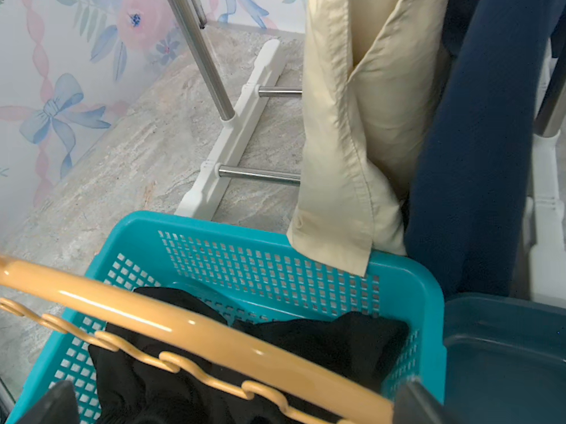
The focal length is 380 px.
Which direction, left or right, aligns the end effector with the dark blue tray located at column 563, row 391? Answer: Right
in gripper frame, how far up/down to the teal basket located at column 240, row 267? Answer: 0.184 m down
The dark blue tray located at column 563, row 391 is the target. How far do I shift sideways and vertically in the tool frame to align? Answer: 0.272 m right and 0.208 m down
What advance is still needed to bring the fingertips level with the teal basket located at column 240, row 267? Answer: 0.284 m
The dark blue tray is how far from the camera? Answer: 0.329 m
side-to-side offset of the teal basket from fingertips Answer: 0.008 m left
